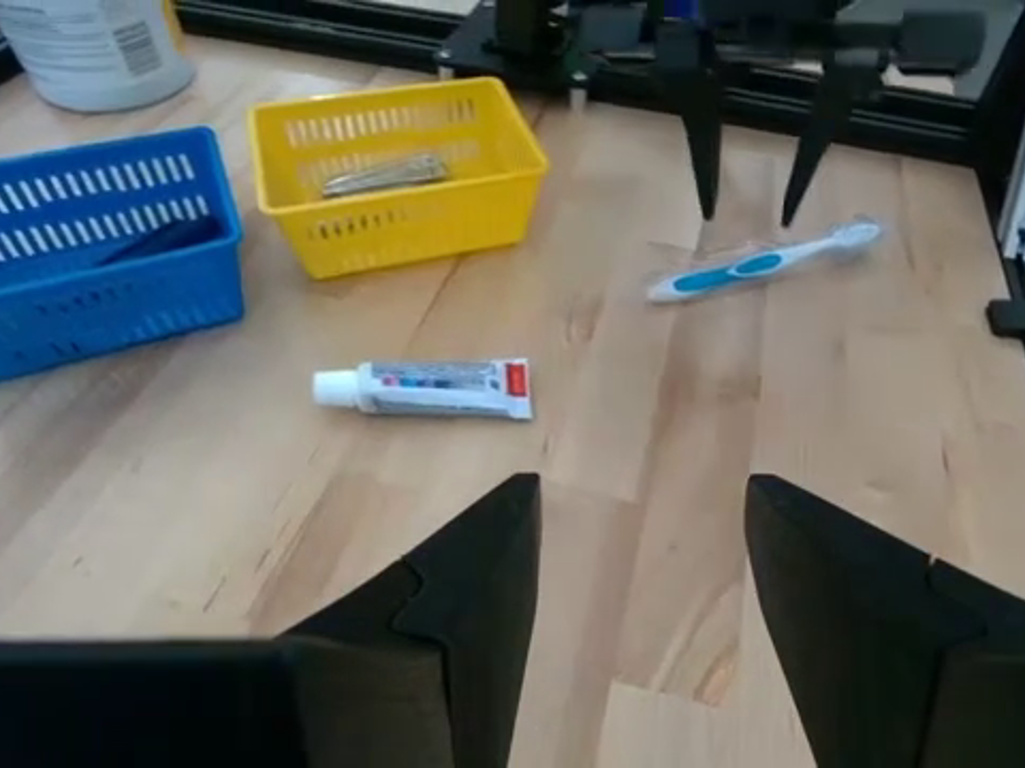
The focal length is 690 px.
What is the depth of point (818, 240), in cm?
43.2
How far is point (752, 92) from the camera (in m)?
0.538
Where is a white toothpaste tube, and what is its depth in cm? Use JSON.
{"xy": [481, 387], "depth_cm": 33.3}
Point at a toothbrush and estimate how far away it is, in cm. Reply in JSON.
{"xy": [850, 235], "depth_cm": 43.4}
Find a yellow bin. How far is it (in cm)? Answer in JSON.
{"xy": [325, 137], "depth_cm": 42.5}
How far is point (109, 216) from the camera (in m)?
0.387
